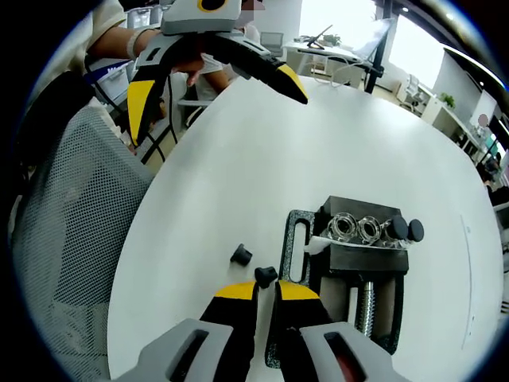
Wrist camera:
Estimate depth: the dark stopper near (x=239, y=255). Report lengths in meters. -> around 0.133 meters
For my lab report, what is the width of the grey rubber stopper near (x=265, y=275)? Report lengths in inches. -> around 0.7 inches
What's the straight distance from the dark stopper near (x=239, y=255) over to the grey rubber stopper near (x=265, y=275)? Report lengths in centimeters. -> around 2.7 centimeters
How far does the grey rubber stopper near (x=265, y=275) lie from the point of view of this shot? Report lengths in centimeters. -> around 12.6 centimeters
